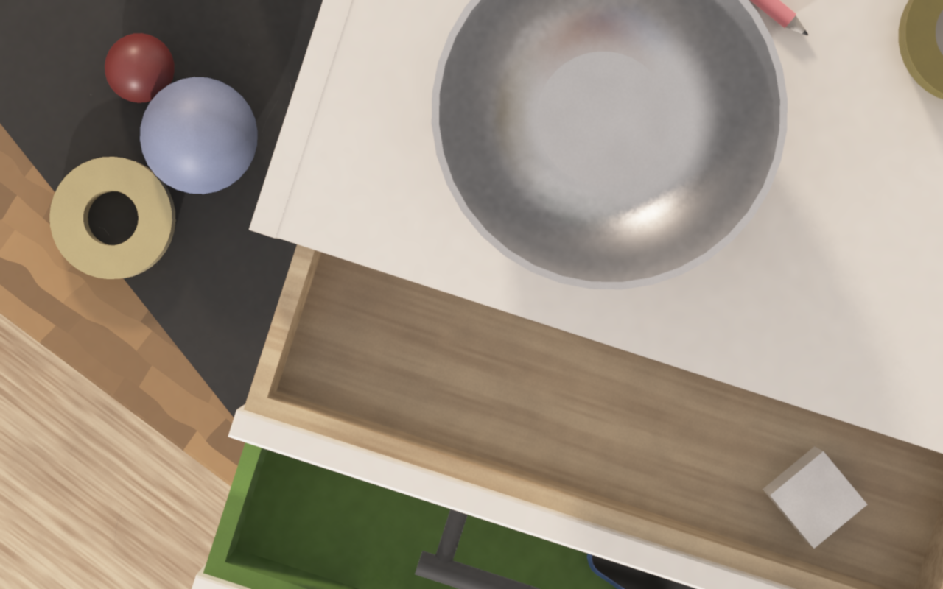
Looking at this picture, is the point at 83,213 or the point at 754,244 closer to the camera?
the point at 754,244

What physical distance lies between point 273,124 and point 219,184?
6.4 cm

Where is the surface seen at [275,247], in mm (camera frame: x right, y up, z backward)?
(-115, 28, -1558)

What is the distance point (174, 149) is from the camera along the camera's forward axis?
1.494 metres

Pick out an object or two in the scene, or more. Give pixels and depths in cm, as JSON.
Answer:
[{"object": "ball", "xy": [198, 135], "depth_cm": 149.1}]

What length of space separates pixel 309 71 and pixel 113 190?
444 millimetres

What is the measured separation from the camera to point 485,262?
1.120 metres

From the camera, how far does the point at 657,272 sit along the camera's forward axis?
106.7 cm

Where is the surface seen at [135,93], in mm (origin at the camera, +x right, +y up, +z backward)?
(-192, 115, -1524)

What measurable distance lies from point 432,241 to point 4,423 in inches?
46.20

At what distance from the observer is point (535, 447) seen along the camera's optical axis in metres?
1.203

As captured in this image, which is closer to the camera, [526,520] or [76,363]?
[526,520]

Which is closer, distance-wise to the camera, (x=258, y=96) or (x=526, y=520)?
(x=526, y=520)

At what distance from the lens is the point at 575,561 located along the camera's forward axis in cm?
129.0

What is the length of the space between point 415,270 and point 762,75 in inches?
6.58

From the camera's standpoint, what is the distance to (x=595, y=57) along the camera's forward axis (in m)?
1.114

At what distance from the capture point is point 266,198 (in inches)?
44.04

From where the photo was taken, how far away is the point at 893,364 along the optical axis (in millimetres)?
1120
